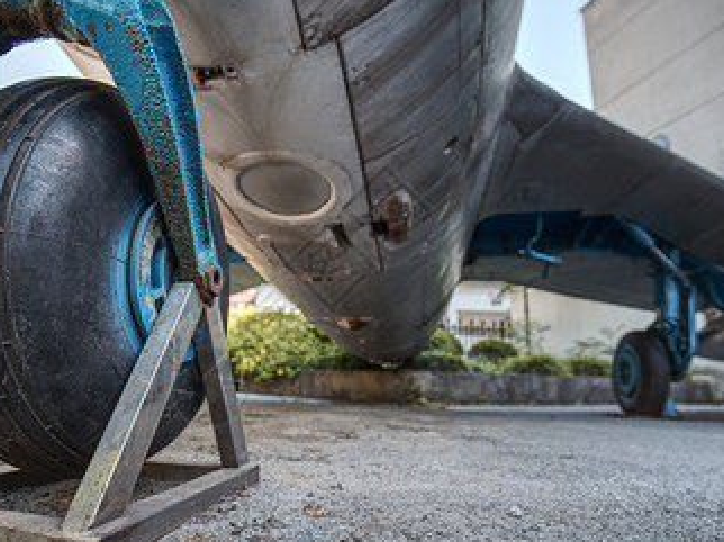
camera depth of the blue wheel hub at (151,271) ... 89.2 cm
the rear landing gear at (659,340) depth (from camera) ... 340.1 cm
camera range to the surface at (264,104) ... 116.6 cm
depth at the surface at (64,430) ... 72.8 cm
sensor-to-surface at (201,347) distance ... 93.7 cm
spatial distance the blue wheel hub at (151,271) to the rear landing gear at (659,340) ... 346.1 cm
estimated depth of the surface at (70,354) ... 72.3 cm
